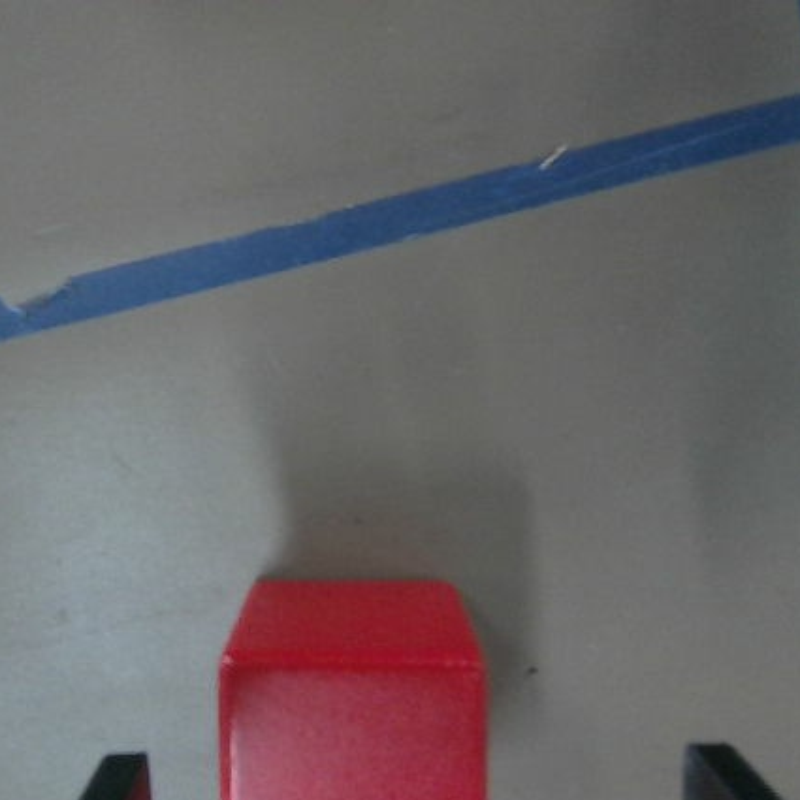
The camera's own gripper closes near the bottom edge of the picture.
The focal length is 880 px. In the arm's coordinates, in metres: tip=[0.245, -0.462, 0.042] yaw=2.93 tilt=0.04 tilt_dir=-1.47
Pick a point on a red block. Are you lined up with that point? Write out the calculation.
Red block: at (352, 682)
Going straight down, the gripper lands at: (410, 760)
Gap right in the picture ≈ -0.010 m
Gap up in the picture ≈ 0.015 m
Picture right, in the arm's axes = (cos(yaw), sin(yaw)) = (cos(2.93), sin(2.93)) = (-0.978, 0.210)
Picture up, in the arm's axes = (-sin(yaw), cos(yaw)) = (-0.210, -0.978)
Move = gap right × picture right + gap up × picture up = -0.010 × (-0.978, 0.210) + 0.015 × (-0.210, -0.978) = (0.007, -0.017) m
Target = tip + move = (0.245, -0.462) + (0.007, -0.017) = (0.252, -0.479) m
Distance to move = √(0.007² + (-0.017)²) = 0.018 m
Lined up (within 0.02 m)? 0.018 < 0.02, so yes
